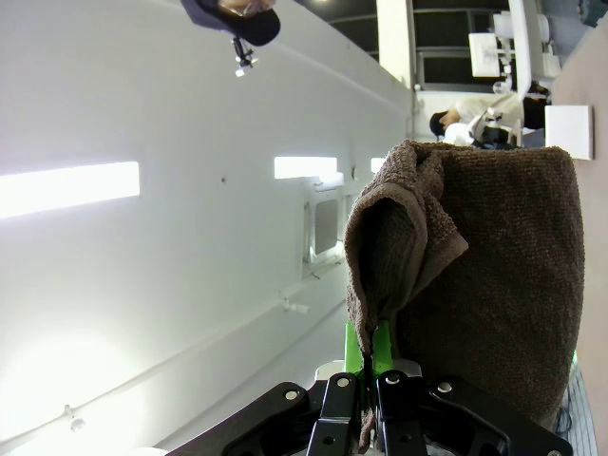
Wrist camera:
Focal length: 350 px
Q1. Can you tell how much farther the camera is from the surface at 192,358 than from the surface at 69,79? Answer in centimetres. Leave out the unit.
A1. 80

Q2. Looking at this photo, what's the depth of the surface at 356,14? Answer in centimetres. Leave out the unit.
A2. 542

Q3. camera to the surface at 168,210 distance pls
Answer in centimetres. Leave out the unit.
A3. 181

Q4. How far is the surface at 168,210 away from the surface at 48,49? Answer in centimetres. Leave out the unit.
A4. 108

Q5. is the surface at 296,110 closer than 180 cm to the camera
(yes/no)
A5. no

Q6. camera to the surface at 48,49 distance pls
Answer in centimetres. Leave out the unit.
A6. 108

